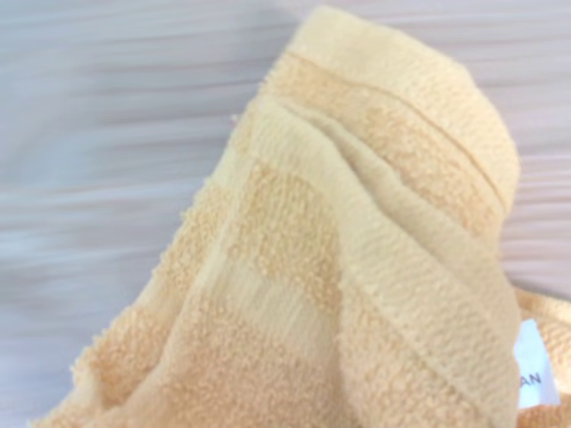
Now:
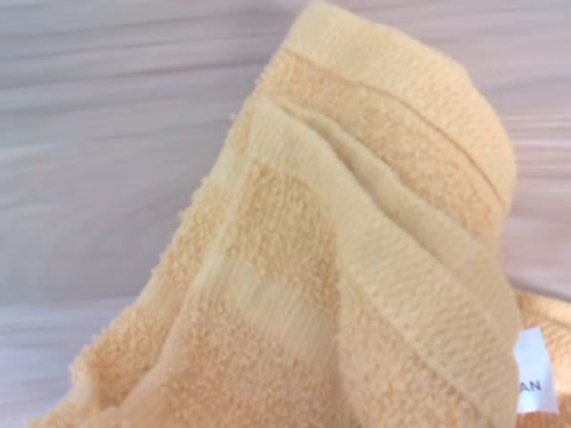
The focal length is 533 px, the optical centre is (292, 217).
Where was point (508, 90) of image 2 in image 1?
out of view
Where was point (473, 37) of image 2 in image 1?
out of view
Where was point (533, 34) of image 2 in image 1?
out of view
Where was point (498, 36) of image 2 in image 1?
out of view
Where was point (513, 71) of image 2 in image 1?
out of view
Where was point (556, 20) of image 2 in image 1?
out of view
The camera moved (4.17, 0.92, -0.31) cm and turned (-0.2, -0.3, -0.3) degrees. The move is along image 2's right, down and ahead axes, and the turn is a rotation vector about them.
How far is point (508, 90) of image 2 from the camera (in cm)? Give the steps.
Match in image 1: out of view, so can't triangulate
Estimated depth ≈ 19.2 cm
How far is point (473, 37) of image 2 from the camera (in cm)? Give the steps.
Match in image 1: out of view, so can't triangulate
Estimated depth ≈ 19.4 cm
